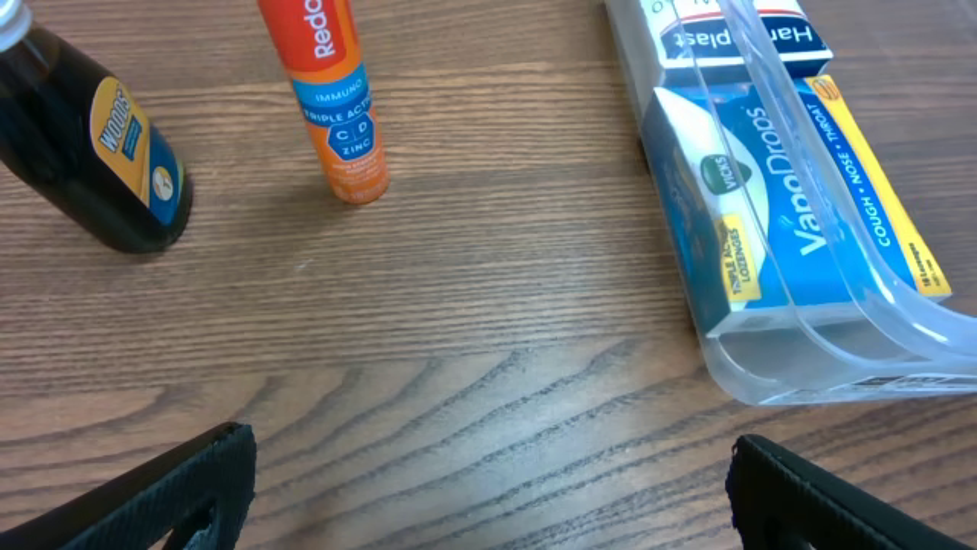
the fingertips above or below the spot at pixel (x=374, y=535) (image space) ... Above
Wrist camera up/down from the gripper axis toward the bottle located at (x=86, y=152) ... Up
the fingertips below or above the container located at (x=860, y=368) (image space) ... Below
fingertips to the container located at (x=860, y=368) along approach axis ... 5.3 centimetres
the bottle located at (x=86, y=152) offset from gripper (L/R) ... Left 13.5 centimetres
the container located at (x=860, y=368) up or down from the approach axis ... Down
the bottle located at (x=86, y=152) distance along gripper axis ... 9.4 centimetres
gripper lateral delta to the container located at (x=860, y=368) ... Right 11.5 centimetres
